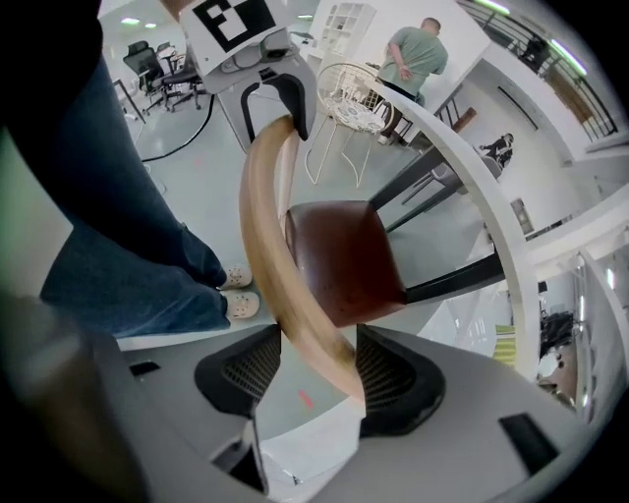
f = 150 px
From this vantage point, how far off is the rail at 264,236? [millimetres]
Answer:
Close to 102 millimetres.
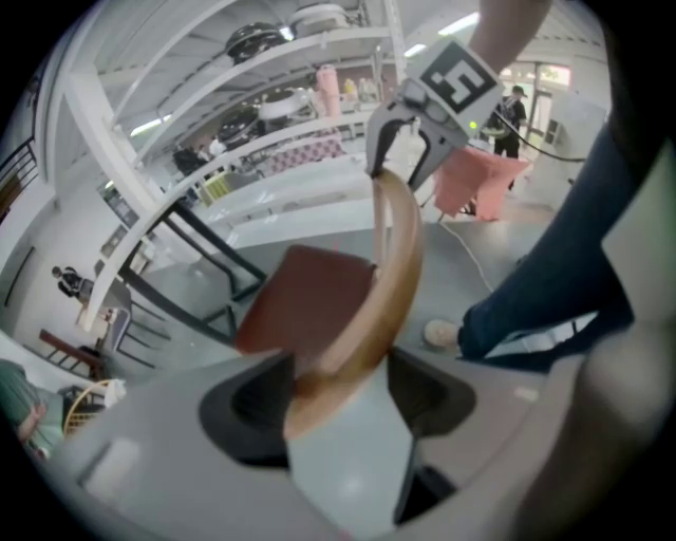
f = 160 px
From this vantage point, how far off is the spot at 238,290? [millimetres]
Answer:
Close to 1037 millimetres.
